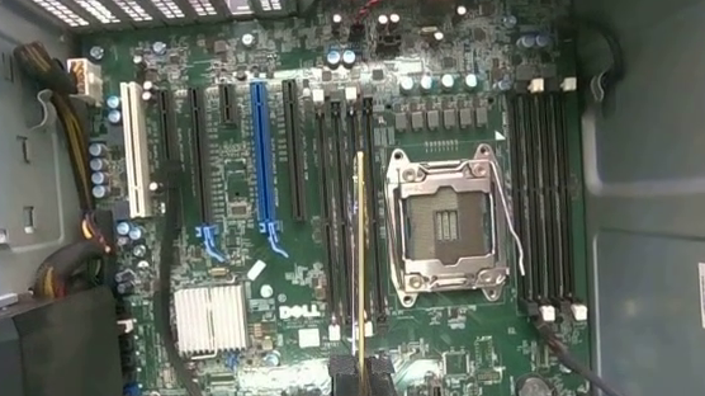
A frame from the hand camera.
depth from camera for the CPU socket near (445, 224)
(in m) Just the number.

0.327

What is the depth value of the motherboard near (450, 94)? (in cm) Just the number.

32.6

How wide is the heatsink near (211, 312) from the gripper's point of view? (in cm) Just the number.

4.6

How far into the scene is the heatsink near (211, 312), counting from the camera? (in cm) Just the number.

32.8

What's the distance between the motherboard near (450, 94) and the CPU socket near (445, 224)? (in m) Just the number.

0.085

